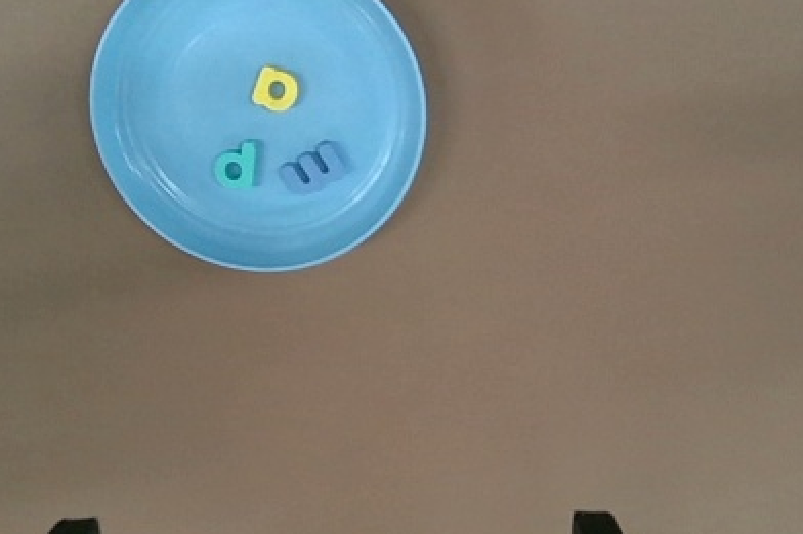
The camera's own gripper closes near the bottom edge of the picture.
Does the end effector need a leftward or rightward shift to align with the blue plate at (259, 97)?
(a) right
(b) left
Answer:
(b)
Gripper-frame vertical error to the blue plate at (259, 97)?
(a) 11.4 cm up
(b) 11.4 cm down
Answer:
(a)
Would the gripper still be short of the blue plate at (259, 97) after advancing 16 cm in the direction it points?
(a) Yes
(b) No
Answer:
(a)
